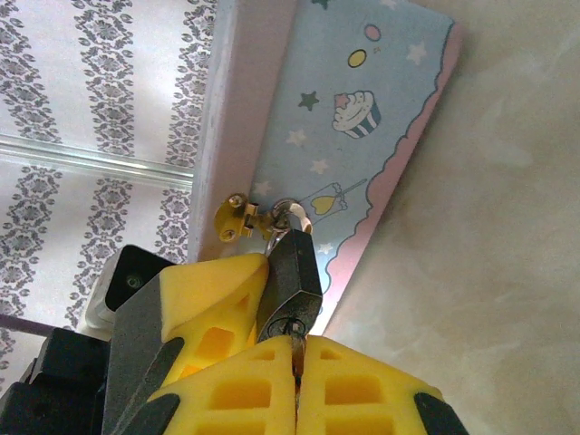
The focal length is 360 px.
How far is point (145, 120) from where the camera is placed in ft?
2.115

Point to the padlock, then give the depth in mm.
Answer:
(292,272), 103 mm

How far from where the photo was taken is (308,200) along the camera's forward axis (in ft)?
0.440

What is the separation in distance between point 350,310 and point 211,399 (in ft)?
0.395

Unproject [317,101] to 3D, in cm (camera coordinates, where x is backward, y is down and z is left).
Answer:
(-10.9, -3.7, -0.8)

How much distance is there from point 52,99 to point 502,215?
70.2 cm

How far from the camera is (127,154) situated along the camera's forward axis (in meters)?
0.744

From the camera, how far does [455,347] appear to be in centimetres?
11.4

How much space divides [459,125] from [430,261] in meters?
0.050

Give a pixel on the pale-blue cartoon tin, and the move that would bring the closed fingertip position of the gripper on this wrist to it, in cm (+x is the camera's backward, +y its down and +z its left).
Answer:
[362, 118], offset (-2.1, -6.9, -2.3)

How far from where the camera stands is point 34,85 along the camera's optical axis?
56.4 centimetres

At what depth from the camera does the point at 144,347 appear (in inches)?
4.07

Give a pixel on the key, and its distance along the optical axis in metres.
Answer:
(296,355), 0.079 metres

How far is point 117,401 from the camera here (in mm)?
99

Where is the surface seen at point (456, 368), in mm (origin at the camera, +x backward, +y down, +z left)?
(-112, 47, -53)

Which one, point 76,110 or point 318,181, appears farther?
point 76,110

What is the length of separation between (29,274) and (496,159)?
0.768 meters

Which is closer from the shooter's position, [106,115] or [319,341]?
[319,341]

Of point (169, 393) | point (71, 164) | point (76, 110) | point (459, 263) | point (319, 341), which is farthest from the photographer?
point (71, 164)

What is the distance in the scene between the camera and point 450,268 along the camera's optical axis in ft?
0.394
